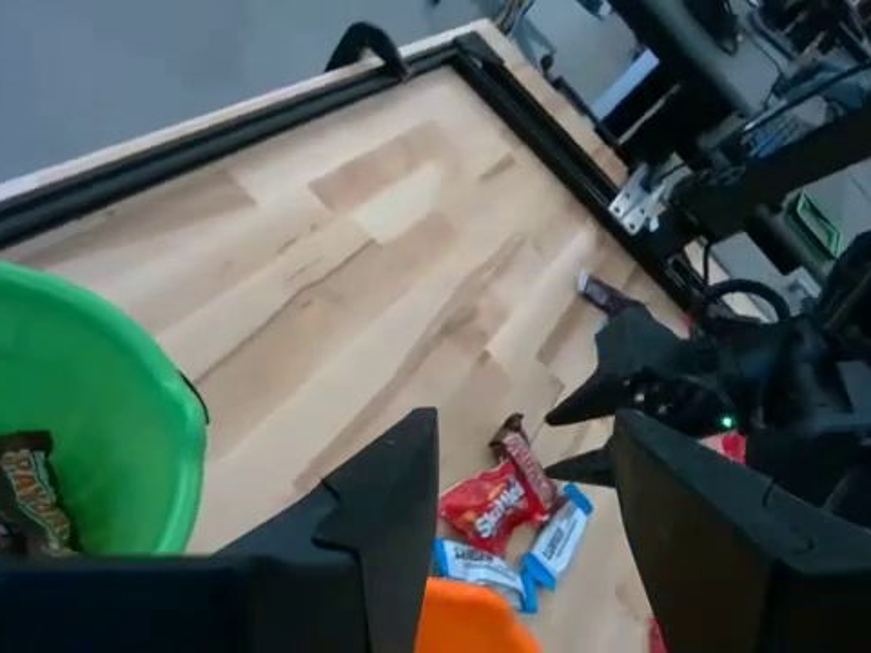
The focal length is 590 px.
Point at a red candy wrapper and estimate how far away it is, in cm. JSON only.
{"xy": [483, 506], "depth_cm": 44.9}
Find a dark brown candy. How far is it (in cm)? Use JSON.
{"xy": [4, 463], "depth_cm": 28.4}
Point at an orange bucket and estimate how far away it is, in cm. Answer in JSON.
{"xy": [467, 624], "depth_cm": 27.8}
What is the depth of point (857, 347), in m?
0.324
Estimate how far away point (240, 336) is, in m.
0.421
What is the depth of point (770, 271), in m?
1.024
